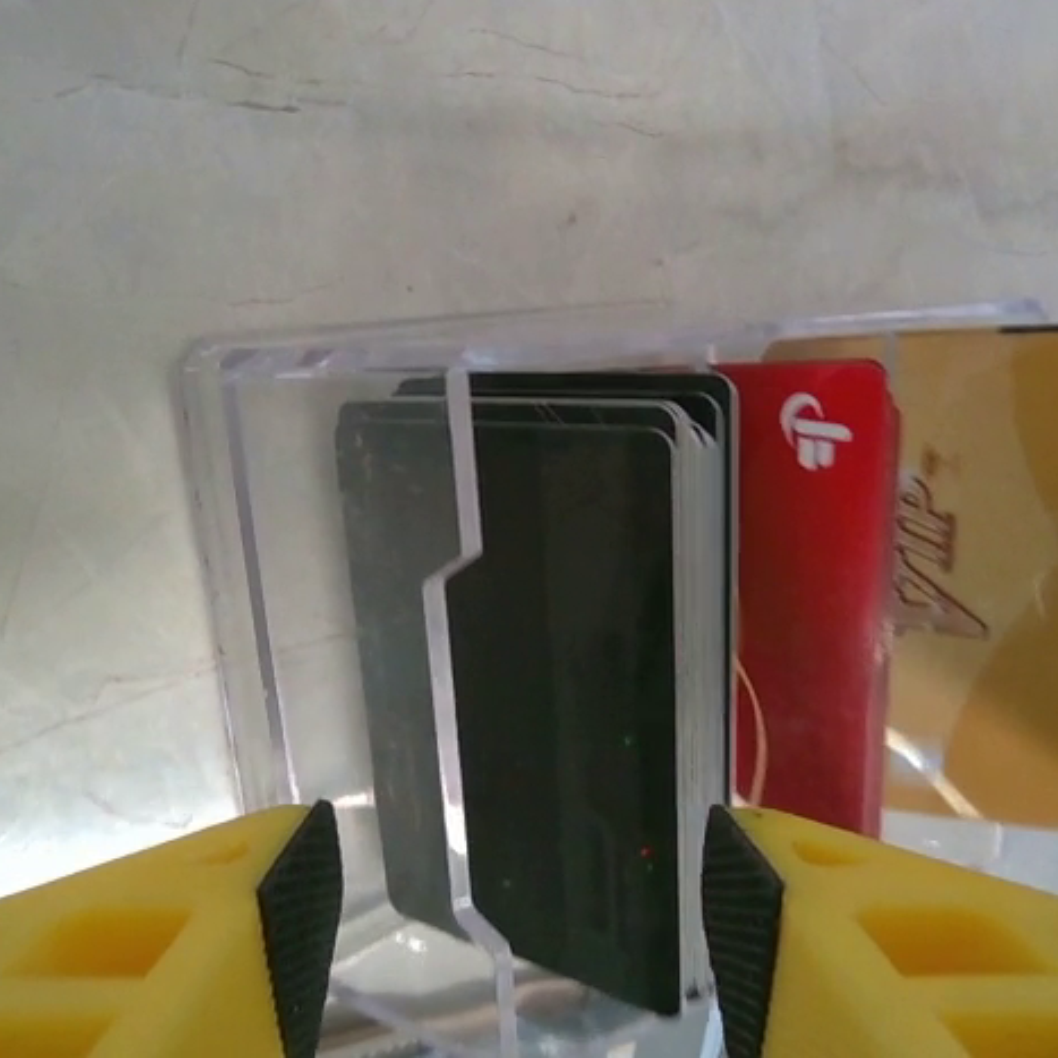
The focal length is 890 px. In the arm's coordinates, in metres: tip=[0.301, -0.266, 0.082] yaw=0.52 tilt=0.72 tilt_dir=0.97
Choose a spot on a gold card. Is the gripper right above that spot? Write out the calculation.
Gold card: pixel (1013, 413)
Spot straight below the gripper: (274, 687)
Offset right in the picture ≈ 0.093 m
Offset up in the picture ≈ 0.042 m
Picture right, in the arm's axes = (cos(yaw), sin(yaw)) = (cos(0.52), sin(0.52)) = (0.868, 0.497)
Picture up, in the arm's axes = (-sin(yaw), cos(yaw)) = (-0.497, 0.868)
Move = offset right × picture right + offset up × picture up = 0.093 × (0.868, 0.497) + 0.042 × (-0.497, 0.868) = (0.060, 0.083) m
Goal = tip + move = (0.301, -0.266) + (0.060, 0.083) = (0.361, -0.183) m
Length of the move = √(0.060² + 0.083²) = 0.102 m
Lined up (within 0.02 m)? 0.102 ≥ 0.02, so no
